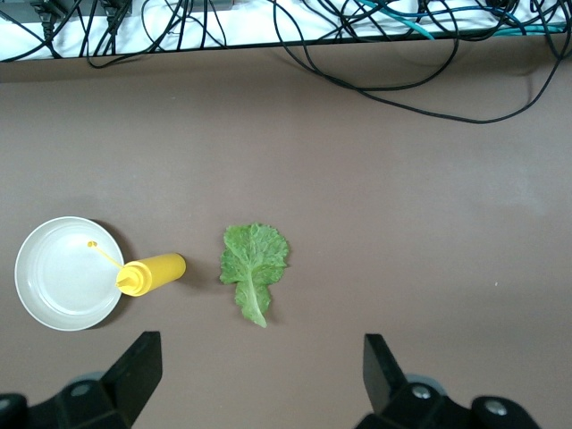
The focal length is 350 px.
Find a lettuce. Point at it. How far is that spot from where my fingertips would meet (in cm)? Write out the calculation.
Where the fingertips would meet: at (265, 342), depth ≈ 16.4 cm
Lettuce: at (254, 268), depth ≈ 57.7 cm
Forward = object depth − fingertip depth = 57.7 − 16.4 = 41.3 cm
Right of the fingertips ≈ -4.6 cm
Down from the fingertips ≈ 2.8 cm
Total distance = √(forward² + right² + down²) = √(41.3² + (-4.6)² + 2.8²) = 41.6 cm
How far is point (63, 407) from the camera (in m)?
0.098
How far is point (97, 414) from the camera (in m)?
0.093
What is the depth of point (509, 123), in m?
0.573
